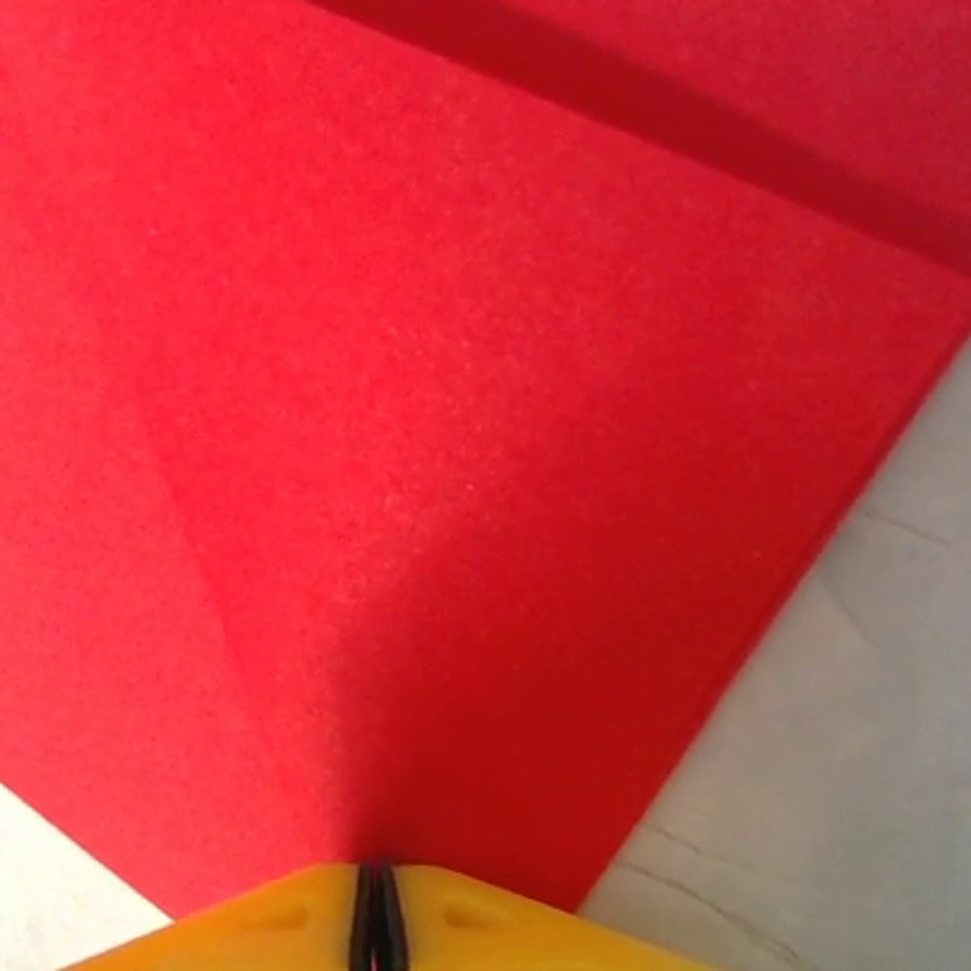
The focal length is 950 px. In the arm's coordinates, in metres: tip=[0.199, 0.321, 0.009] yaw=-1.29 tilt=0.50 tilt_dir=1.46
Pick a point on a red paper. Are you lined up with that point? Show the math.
Red paper: pixel (372, 415)
Spot straight below the gripper: (380, 912)
Error right in the picture: about 0.002 m
Error up in the picture: about 0.049 m
Picture right, in the arm's axes = (cos(yaw), sin(yaw)) = (cos(-1.29), sin(-1.29)) = (0.277, -0.961)
Picture up, in the arm's axes = (-sin(yaw), cos(yaw)) = (0.961, 0.277)
Move = error right * picture right + error up * picture up = 0.002 * (0.277, -0.961) + 0.049 * (0.961, 0.277) = (0.048, 0.012) m
New position = tip + move = (0.199, 0.321) + (0.048, 0.012) = (0.247, 0.333) m
Length of the move = sqrt(0.048^2 + 0.012^2) = 0.049 m
Lined up (within 0.02 m)? 0.049 >= 0.02, so no
